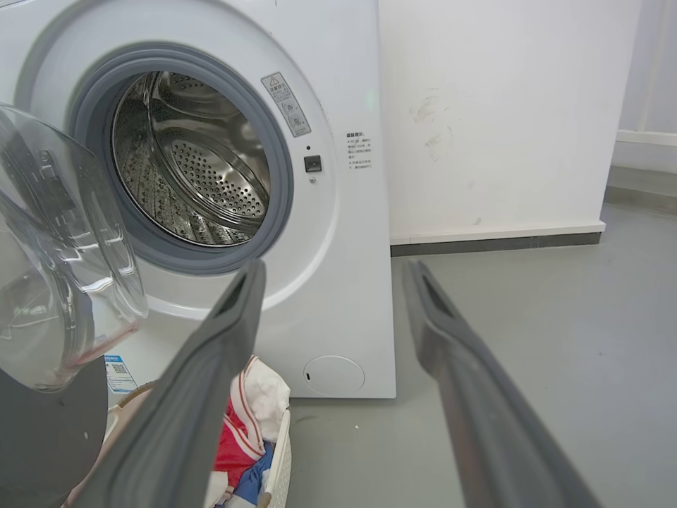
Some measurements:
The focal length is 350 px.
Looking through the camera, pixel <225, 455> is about 527 mm away.
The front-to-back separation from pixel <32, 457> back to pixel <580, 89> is 693 mm.
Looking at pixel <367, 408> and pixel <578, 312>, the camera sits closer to pixel <367, 408>.
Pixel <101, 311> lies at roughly 294 mm from the camera.
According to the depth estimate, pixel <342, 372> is 642 mm from the camera.
